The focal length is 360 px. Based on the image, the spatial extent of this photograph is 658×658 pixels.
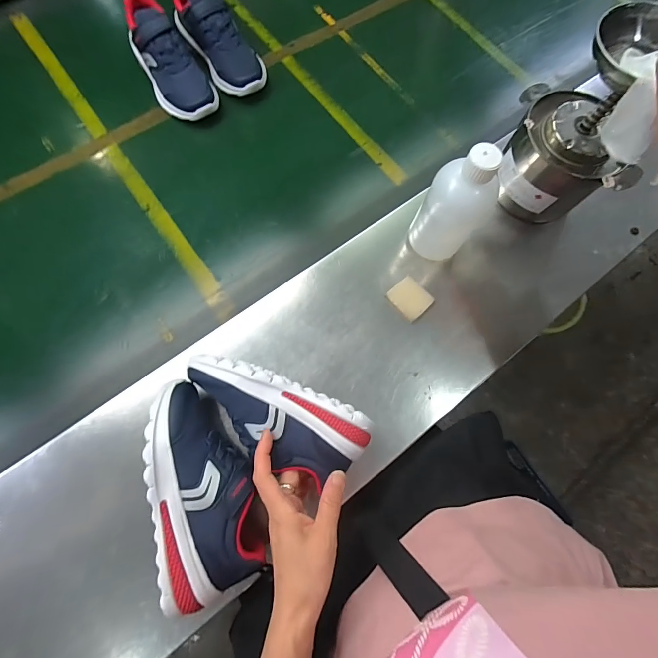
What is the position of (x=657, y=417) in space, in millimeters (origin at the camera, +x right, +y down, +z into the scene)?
(1170, 309, 1281)

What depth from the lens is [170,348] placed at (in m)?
0.491

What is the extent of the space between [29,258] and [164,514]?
1.347 feet

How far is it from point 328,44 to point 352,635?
883 millimetres

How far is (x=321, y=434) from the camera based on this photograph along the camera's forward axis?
379 mm

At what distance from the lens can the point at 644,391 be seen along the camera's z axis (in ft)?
4.186

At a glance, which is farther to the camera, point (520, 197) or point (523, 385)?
point (523, 385)

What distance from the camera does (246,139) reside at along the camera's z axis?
1.927 feet

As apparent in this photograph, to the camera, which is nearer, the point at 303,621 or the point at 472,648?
the point at 472,648

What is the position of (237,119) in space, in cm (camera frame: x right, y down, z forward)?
(-15.8, -36.4, 59.4)

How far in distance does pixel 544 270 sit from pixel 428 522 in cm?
39.5

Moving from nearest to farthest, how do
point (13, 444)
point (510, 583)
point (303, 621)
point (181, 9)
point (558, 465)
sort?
point (303, 621) < point (510, 583) < point (13, 444) < point (181, 9) < point (558, 465)

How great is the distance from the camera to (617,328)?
129.3cm

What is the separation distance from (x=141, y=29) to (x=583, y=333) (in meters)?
1.535

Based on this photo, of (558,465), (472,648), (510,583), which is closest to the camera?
(472,648)

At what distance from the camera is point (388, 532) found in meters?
0.416

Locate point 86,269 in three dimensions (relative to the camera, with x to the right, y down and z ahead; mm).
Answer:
(-349, -88, 513)

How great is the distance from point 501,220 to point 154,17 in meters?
0.618

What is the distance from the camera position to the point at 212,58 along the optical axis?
0.577 meters

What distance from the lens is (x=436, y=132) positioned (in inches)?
23.68

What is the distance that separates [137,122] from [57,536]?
61.3 cm

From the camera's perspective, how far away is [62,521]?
1.390 feet

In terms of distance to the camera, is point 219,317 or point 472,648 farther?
point 219,317
